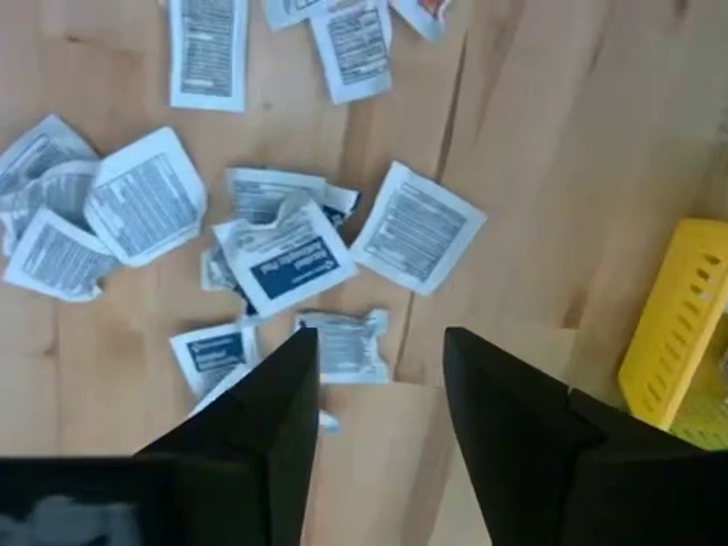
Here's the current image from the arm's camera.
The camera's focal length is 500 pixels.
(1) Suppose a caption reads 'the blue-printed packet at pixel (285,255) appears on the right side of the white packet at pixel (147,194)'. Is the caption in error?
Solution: no
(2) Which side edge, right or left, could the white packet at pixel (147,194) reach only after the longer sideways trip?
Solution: right
